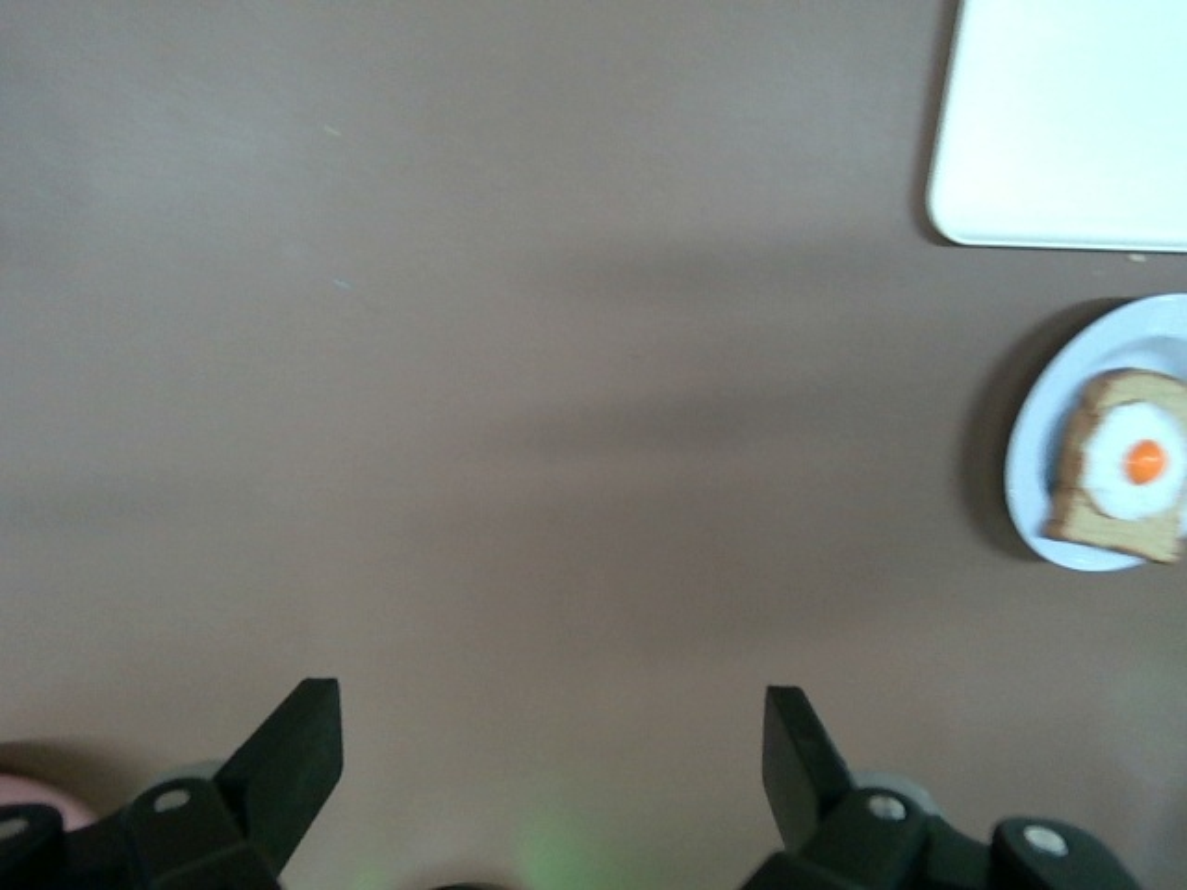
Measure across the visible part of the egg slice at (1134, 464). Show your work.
Real size ~ 8.9 cm
Edge pixels: (1134, 403), (1134, 520)
Size in pixels = 520 - 403 = 117 px
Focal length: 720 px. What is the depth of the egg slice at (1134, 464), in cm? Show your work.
Depth = focal length * real size / size in pixels = 720 * 8.9 / 117 = 54.8 cm
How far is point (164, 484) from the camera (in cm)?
45.4
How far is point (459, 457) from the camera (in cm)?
48.3
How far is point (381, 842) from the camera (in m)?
0.57
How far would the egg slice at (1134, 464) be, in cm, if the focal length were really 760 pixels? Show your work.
Depth = focal length * real size / size in pixels = 760 * 8.9 / 117 = 57.8 cm
